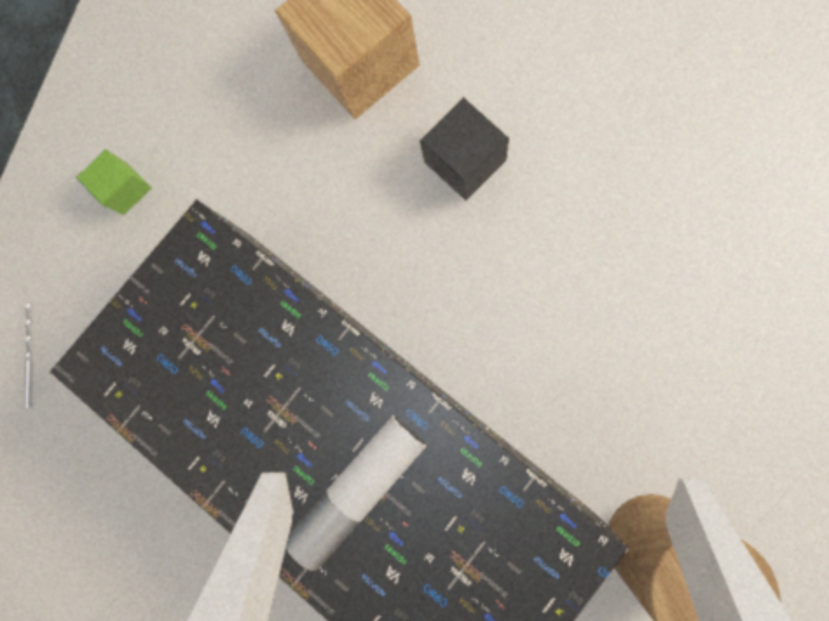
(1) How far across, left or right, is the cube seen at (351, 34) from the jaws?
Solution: Left: 2.2 inches
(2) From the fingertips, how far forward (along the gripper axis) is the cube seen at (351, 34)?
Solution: ~9.1 inches
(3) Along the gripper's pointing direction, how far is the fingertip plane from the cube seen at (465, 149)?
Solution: ~8.0 inches
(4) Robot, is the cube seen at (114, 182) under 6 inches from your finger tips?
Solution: No
